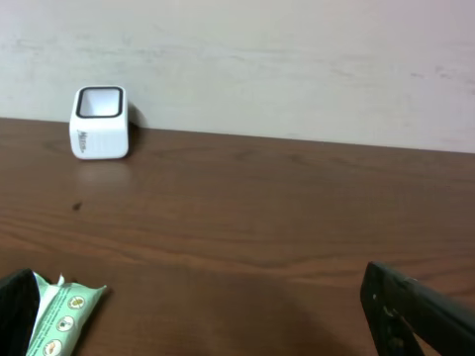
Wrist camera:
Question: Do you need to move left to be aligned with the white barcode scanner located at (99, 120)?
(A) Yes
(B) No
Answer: (A)

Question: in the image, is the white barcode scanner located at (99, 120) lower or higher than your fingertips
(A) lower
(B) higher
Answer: (B)

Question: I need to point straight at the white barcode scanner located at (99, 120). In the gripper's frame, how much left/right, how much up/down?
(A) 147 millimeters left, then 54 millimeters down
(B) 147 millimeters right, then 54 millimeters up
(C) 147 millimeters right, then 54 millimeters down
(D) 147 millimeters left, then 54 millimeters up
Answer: (A)

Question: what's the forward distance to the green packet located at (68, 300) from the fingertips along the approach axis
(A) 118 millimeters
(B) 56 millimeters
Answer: (A)

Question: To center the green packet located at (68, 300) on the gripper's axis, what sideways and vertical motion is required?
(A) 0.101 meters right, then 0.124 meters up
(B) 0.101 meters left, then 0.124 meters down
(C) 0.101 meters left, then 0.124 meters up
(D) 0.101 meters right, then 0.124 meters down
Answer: (B)

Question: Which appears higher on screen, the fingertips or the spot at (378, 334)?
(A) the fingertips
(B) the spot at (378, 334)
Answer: (A)

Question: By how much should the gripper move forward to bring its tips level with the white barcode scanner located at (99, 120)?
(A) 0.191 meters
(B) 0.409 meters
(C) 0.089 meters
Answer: (B)

